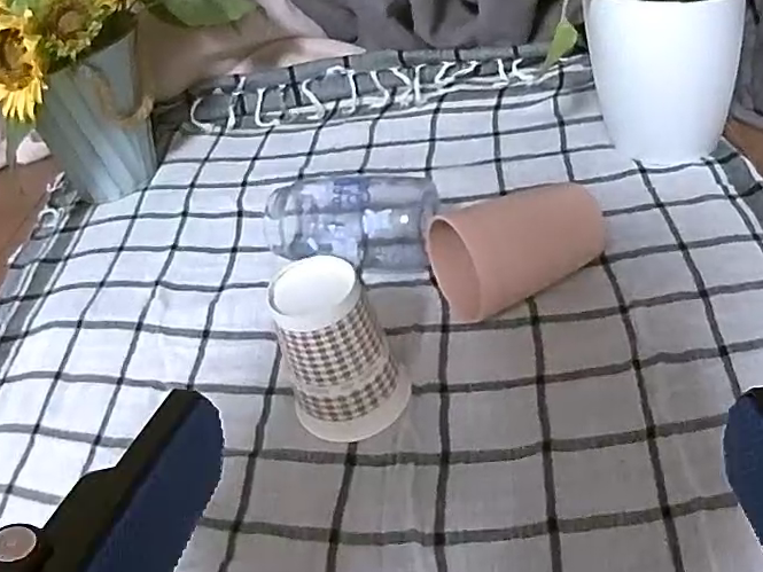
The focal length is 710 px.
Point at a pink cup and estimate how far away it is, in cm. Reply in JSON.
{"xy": [497, 252], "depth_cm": 43.8}
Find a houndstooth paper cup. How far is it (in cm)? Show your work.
Position in the image: (350, 388)
Endpoints: (287, 265), (371, 433)
Size in pixels = sqrt((371 - 287)^2 + (433 - 265)^2) = 188 px
True size ≈ 10.9 cm
Distance = focal length * true size / size in pixels = 710 * 10.9 / 188 = 41.2 cm
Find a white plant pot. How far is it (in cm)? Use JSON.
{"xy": [663, 61], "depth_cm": 54.0}
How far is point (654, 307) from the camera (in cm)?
45.8
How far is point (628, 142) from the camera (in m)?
0.616
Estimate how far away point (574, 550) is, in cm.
32.1
